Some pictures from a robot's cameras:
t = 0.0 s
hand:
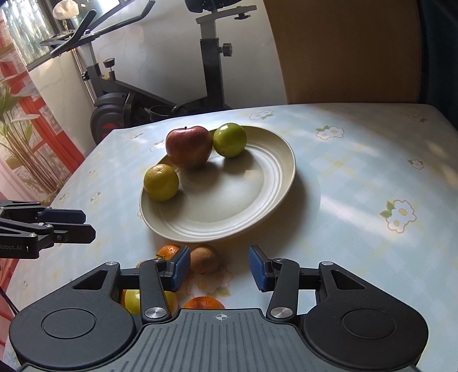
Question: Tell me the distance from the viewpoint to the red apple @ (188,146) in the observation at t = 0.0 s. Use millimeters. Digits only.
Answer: 267

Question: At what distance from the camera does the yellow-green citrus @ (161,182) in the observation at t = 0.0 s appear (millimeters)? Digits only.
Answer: 251

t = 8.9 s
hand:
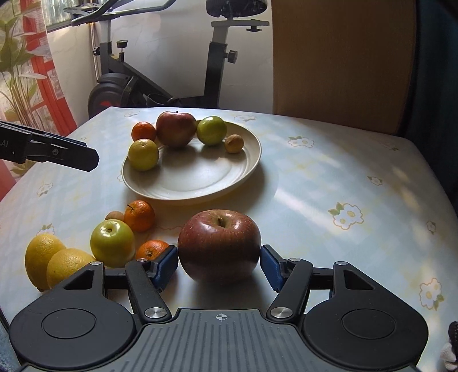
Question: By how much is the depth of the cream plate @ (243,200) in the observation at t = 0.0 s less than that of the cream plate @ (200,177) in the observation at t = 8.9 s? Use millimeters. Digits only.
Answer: 43

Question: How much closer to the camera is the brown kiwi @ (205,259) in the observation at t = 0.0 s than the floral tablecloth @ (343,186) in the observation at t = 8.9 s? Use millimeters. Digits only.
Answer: 66

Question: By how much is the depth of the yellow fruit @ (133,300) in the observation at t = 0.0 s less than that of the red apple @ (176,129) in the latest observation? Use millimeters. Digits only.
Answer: 158

